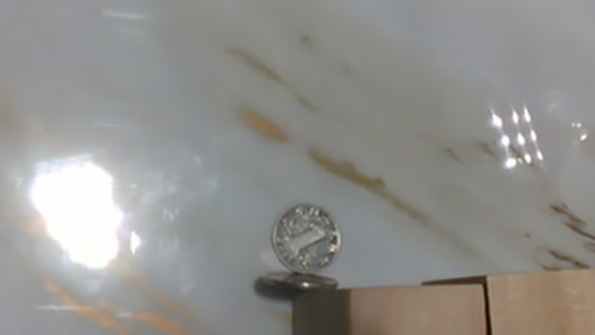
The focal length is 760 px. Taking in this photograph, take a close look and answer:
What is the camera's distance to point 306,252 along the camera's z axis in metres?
0.268

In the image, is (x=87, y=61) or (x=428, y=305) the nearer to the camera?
(x=428, y=305)

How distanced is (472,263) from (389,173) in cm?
4.8

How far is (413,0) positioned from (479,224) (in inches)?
3.59

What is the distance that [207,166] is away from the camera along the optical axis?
264 mm

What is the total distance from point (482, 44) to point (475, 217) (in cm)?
7.1

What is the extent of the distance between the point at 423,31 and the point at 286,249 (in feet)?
0.339

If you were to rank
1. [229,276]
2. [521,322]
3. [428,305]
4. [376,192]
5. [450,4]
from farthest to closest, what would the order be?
[450,4] > [376,192] > [229,276] > [521,322] > [428,305]

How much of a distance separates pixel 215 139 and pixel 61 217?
0.055 metres

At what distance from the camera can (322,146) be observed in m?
0.278

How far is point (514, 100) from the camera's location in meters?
0.307

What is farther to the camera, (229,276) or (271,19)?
(271,19)

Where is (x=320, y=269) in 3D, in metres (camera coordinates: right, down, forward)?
(0.008, 0.036, 0.269)

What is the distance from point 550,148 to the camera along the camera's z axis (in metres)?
0.308

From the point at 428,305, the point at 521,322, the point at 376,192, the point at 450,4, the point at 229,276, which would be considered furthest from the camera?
the point at 450,4

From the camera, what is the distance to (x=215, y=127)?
0.268 metres

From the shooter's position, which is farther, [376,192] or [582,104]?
[582,104]

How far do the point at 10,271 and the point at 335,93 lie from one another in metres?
0.124

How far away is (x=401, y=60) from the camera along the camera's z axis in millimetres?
294

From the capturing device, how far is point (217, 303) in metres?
0.256

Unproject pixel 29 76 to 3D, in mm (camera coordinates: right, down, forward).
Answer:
(-84, -28, 253)

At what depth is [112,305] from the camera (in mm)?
247

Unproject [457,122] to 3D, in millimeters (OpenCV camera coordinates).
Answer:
(63, -18, 297)
